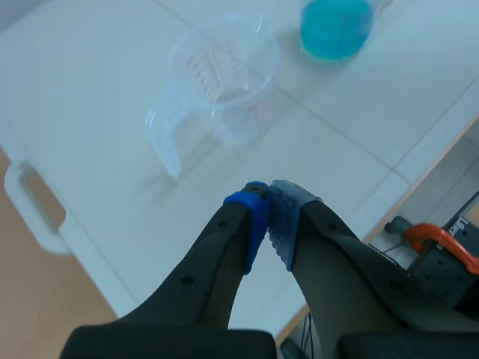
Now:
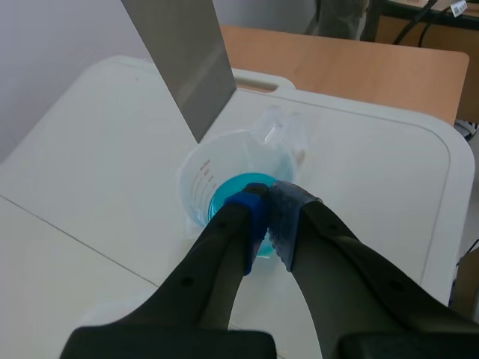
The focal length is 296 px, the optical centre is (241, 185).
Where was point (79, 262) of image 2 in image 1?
[176, 36]
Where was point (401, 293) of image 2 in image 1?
on the gripper
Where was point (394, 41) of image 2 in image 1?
out of view
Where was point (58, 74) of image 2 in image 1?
out of view
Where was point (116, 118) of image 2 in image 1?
out of view
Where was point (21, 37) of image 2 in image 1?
out of view
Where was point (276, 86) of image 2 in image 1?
out of view
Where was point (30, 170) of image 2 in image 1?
out of view
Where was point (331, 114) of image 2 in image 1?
out of view
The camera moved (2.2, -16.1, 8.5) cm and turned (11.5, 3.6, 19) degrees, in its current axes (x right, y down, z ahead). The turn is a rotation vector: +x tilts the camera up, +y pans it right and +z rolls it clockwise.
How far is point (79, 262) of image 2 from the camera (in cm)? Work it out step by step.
Same point in image 1: (176, 36)
Lens distortion: small
Without the rotation = (176, 36) rotated by (-11.5, -3.6, -19) degrees = (128, 131)
Disparity in y = 131 - 262 = -131 px
Pixels from centre = 131 - 185 = -54 px
Depth = (focal length × move down - pixels from centre × move ahead) / disparity = (296 × (-16.1) - (-54) × 8.5) / (-131) = (-4765.6 - (-459)) / (-131) = -4306.6 / (-131) = 32.9 cm
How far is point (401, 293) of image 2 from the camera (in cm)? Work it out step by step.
Same point in image 1: it moves with the camera, so can't triangulate
Estimated depth ≈ 6.5 cm
